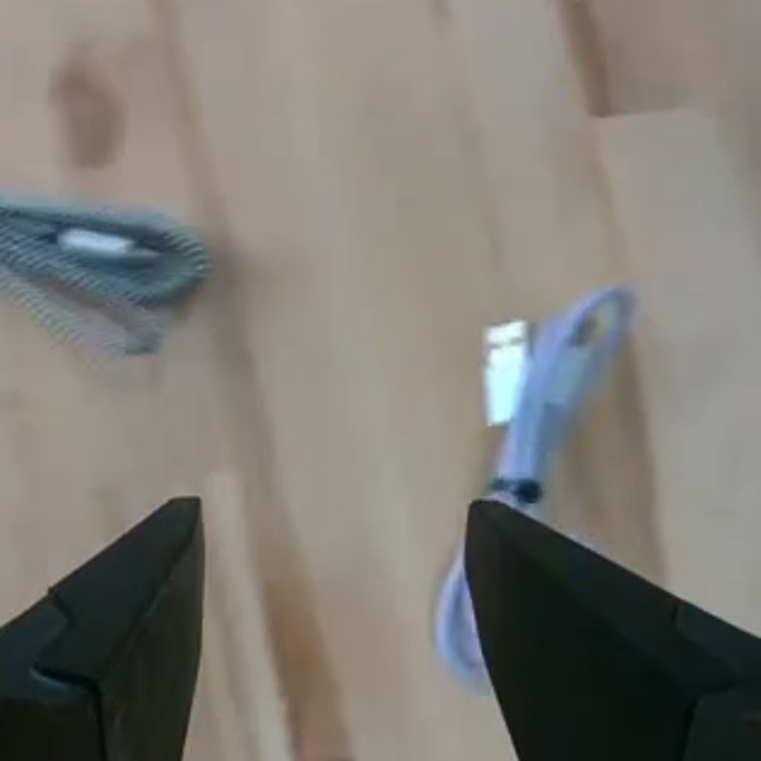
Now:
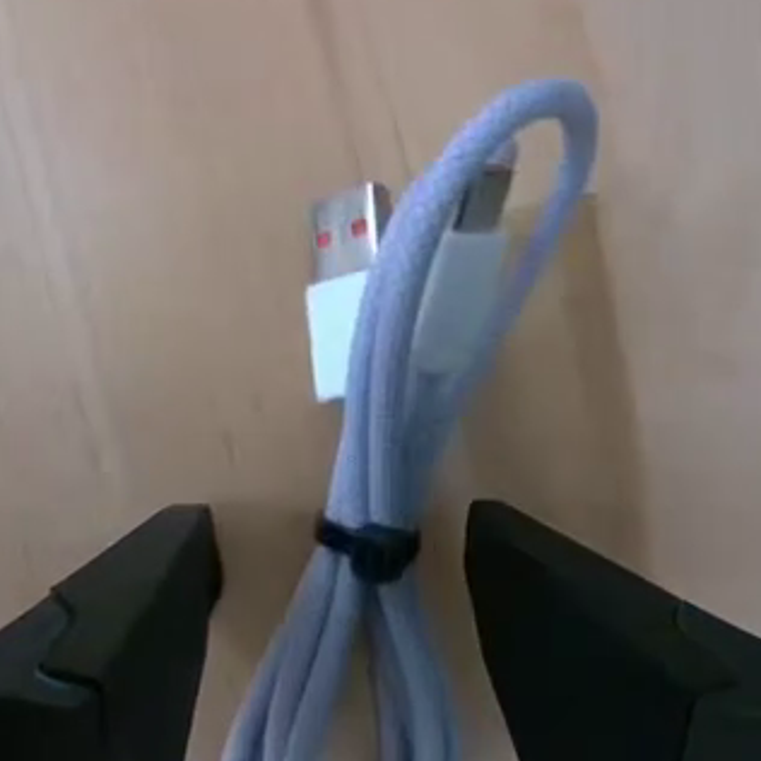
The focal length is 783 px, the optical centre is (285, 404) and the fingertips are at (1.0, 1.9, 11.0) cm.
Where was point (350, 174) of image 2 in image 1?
[501, 316]
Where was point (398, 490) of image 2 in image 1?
[535, 460]
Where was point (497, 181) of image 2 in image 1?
[591, 324]
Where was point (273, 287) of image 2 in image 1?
[460, 374]
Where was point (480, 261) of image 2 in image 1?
[578, 359]
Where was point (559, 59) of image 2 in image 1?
[610, 262]
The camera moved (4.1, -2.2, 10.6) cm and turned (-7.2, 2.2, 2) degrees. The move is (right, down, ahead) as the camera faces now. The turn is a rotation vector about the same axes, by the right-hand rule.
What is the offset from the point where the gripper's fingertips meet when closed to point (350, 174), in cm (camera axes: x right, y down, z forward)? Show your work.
Same point in image 1: (501, 316)
Lens distortion: small
With the camera's turn undone = (501, 316) rotated by (7.2, -2.2, -2) degrees = (469, 209)
Shift in x = 469 - 350 = 119 px
Pixels from centre = 469 - 285 = 184 px
Depth = (focal length · move right - pixels from centre · move ahead) / shift = (783 · 4.1 - 184 · 10.6) / 119 = (3210.3 - 1950.4) / 119 = 1259.9 / 119 = 10.6 cm
Right of the camera = (x - centre x) · depth / focal length = (350 - 285) · 10.6 / 783 = 0.9 cm
Down from the camera = (y - centre y) · depth / focal length = (174 - 404) · 10.6 / 783 = -3.1 cm
Offset = (right, down, depth) - fingertips = (0.9, -3.1, 10.6) - (1.0, 1.9, 11.0) = (-0.1, -5.0, -0.4) cm
Would the fingertips close on that exact spot? no
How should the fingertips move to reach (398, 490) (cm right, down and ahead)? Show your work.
Same point in image 1: (535, 460)
Lens distortion: small
With the camera's turn undone = (535, 460) rotated by (7.2, -2.2, -2) degrees = (502, 353)
Shift in y = 353 - 490 = -137 px
Pixels from centre = 353 - 404 = -51 px
Depth = (focal length · move down - pixels from centre · move ahead) / shift = (783 · (-2.2) - (-51) · 10.6) / (-137) = (-1722.6 - (-540.6)) / (-137) = -1182 / (-137) = 8.6 cm
Right of the camera = (x - centre x) · depth / focal length = (398 - 285) · 8.6 / 783 = 1.2 cm
Down from the camera = (y - centre y) · depth / focal length = (490 - 404) · 8.6 / 783 = 0.9 cm
Offset = (right, down, depth) - fingertips = (1.2, 0.9, 8.6) - (1.0, 1.9, 11.0) = (0.2, -1.0, -2.4) cm
Would the fingertips close on that exact spot? maybe
